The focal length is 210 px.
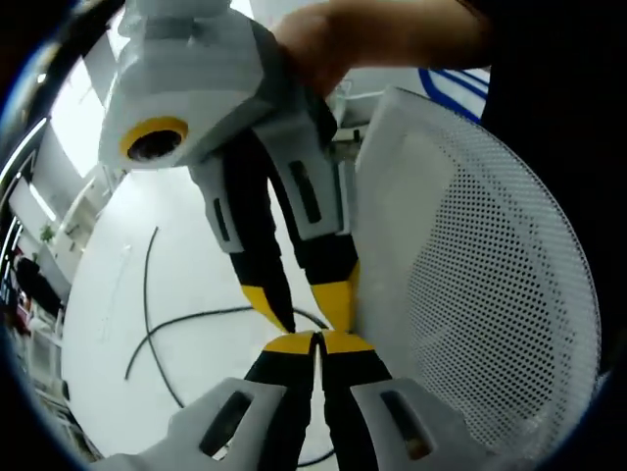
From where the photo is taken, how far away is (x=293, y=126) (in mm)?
76

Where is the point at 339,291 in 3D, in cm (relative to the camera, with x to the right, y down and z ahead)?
(1.1, 2.6, 9.7)

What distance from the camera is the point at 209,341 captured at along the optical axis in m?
0.26

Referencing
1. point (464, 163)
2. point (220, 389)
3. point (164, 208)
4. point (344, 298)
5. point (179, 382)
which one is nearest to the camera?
point (220, 389)

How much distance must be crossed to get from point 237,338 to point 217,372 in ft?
0.22

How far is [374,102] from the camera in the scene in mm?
984

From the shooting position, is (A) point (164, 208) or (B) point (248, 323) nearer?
(B) point (248, 323)

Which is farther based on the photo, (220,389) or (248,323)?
(248,323)

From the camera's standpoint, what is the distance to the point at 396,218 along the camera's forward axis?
0.20 m

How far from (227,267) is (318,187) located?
1.015ft

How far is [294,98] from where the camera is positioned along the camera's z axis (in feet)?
0.24

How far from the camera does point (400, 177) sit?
0.624ft

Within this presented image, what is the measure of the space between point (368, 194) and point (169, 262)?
0.42m

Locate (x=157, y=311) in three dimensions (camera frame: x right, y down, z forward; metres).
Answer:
(-0.317, 0.146, 0.303)

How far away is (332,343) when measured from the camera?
9.5 cm

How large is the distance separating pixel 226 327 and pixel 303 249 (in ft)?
0.84

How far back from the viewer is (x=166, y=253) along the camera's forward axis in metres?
0.39

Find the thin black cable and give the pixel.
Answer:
(197, 315)
